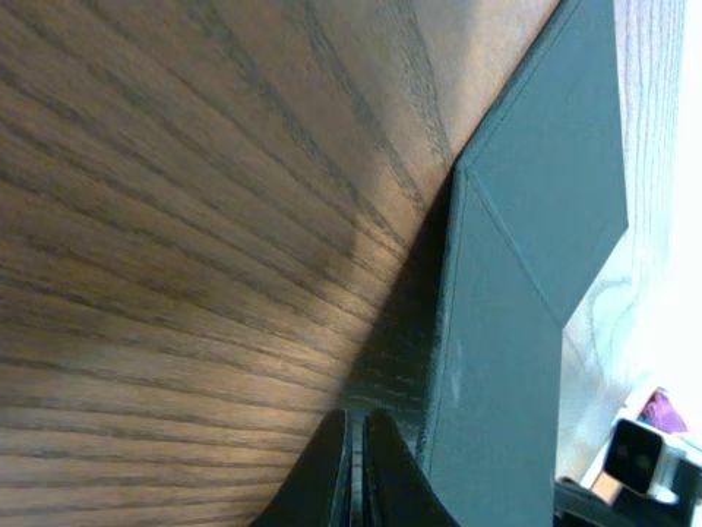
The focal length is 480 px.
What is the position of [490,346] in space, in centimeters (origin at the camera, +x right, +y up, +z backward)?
(4.6, -2.7, -15.7)

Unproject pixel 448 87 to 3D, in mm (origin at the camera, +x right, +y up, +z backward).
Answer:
(24, 44, -118)

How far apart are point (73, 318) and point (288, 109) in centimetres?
5.2

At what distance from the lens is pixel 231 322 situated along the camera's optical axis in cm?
10.2

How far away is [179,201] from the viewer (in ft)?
0.267

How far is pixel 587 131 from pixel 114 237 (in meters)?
0.181

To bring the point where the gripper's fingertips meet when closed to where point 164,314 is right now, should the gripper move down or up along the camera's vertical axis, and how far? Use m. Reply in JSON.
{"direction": "up", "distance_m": 0.024}

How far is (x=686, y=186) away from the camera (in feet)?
1.192

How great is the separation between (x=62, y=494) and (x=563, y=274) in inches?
8.92

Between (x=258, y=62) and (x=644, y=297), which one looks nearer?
(x=258, y=62)

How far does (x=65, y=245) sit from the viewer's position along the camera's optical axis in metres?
0.071

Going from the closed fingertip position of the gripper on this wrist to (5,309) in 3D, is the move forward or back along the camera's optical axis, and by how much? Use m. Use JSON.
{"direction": "back", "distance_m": 0.026}

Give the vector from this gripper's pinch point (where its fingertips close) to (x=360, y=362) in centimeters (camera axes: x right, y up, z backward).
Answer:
(0.3, 0.3, -5.2)

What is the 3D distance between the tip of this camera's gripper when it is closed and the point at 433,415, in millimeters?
32

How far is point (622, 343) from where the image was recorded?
504mm

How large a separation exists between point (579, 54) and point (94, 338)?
0.164 meters

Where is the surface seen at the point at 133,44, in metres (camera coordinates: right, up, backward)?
(-0.030, 0.030, -0.066)

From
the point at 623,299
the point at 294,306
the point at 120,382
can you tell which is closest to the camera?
the point at 120,382

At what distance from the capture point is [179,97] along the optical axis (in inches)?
2.90

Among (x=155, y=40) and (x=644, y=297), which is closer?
(x=155, y=40)

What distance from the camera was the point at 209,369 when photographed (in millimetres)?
104

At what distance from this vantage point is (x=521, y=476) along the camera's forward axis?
0.194 meters

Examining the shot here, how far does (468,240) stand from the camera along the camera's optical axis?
13.7cm

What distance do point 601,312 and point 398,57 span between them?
32.7cm

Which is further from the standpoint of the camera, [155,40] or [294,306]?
[294,306]

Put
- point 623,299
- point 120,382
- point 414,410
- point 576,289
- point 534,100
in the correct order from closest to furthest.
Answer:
1. point 120,382
2. point 534,100
3. point 414,410
4. point 576,289
5. point 623,299

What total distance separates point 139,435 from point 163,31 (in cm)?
7.7
